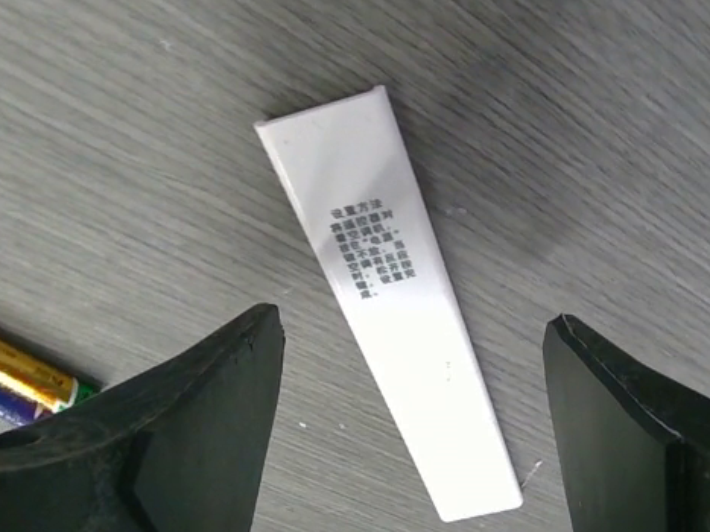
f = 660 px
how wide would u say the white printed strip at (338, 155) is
~28 millimetres
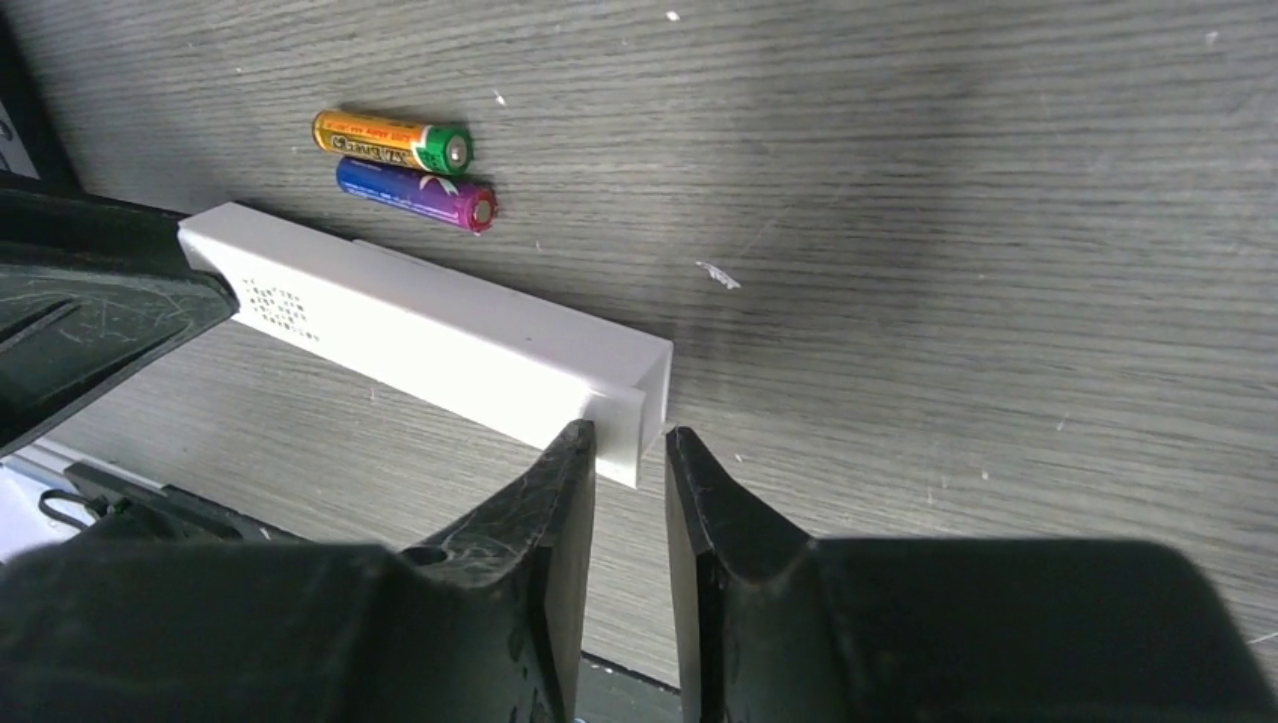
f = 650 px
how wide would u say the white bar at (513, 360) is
~34 millimetres
